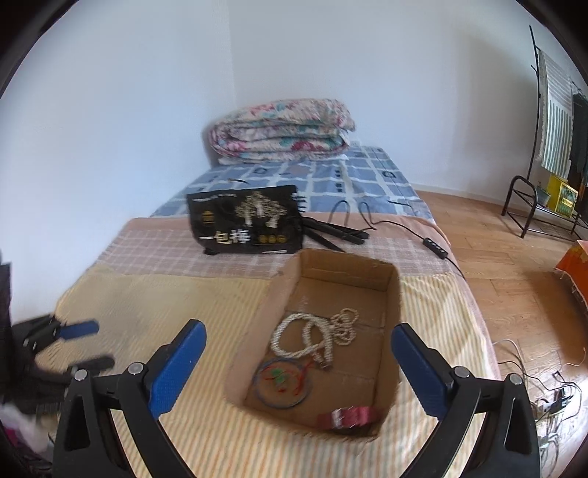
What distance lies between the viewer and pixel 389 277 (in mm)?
338

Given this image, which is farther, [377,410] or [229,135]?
[229,135]

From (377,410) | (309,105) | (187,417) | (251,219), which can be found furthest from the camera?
(309,105)

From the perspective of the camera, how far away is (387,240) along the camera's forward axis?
0.480 m

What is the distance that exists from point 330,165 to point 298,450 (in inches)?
41.45

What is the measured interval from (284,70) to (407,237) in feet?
4.520

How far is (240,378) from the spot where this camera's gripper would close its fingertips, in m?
0.159

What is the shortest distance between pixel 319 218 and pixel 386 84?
1.262 m

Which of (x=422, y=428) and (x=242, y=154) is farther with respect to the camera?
(x=242, y=154)

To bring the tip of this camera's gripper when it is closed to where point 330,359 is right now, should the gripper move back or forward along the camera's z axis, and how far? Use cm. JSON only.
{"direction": "forward", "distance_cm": 14.0}

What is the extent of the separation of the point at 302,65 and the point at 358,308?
4.978 feet

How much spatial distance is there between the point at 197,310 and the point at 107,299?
0.839ft

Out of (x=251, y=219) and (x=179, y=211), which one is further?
(x=179, y=211)

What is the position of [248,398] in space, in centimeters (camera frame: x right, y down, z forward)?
(-6.0, 17.8, 23.8)

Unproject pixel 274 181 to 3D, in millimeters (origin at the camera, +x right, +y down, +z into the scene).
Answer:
(-87, -295, 856)

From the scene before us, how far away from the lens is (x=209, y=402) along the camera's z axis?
0.233 m

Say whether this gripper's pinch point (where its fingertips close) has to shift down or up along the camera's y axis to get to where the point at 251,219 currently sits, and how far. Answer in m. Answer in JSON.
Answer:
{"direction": "up", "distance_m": 0.108}

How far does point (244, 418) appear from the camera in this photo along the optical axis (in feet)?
0.715

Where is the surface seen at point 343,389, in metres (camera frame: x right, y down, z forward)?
(0.057, 0.164, 0.239)

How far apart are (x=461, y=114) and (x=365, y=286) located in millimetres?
1650

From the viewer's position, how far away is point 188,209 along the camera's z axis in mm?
427

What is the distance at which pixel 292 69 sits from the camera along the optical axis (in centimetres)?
110.5

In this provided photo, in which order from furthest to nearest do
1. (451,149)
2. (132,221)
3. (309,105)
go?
(451,149) > (309,105) > (132,221)

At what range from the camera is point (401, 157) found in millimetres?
1392

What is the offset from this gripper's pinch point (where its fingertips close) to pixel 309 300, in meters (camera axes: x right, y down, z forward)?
(0.020, 0.034, 0.225)

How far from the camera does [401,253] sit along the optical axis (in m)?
0.443

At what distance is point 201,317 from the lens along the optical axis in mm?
345
